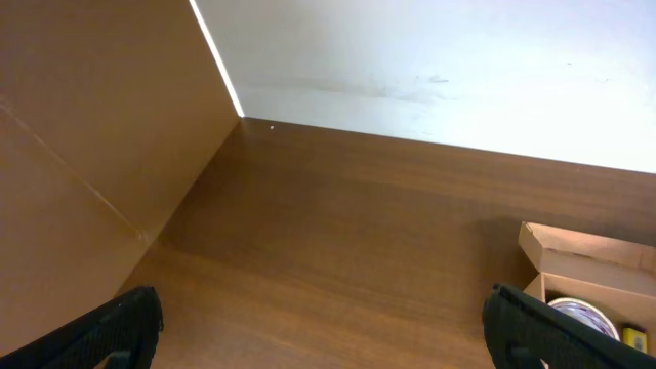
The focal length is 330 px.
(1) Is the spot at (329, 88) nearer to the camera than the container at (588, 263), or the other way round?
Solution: the container at (588, 263)
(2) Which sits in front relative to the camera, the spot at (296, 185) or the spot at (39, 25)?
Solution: the spot at (39, 25)
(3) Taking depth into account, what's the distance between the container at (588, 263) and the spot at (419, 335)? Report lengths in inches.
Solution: about 12.1 inches
